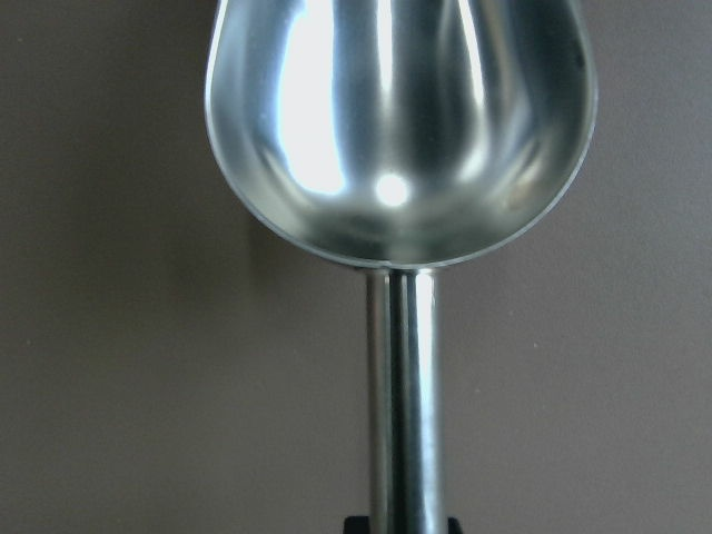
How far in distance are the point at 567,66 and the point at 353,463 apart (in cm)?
15.9

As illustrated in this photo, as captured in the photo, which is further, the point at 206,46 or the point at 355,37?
the point at 206,46

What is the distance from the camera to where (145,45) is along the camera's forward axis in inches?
7.46

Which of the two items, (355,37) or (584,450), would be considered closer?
(355,37)

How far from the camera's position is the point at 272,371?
201mm

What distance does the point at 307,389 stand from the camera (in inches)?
7.94

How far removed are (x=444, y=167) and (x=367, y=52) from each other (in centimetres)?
3.7

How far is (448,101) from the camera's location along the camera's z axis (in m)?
0.139

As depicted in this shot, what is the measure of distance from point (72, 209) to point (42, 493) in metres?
0.117

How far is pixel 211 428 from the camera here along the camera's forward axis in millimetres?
204

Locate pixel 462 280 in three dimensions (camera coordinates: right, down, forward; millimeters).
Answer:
(40, 6, 196)

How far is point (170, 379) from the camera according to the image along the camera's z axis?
20.3 centimetres

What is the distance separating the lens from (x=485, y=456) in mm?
203

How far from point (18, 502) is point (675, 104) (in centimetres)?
30.0

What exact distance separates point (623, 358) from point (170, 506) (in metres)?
0.189

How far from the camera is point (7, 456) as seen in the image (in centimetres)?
20.7

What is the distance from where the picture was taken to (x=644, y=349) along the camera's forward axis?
0.197m

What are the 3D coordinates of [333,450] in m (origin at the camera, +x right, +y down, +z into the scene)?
(-0.010, 0.073, 0.204)

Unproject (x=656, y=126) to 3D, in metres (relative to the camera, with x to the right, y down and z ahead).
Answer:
(0.110, -0.051, 0.188)

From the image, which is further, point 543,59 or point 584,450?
point 584,450

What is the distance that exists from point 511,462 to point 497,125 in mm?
134
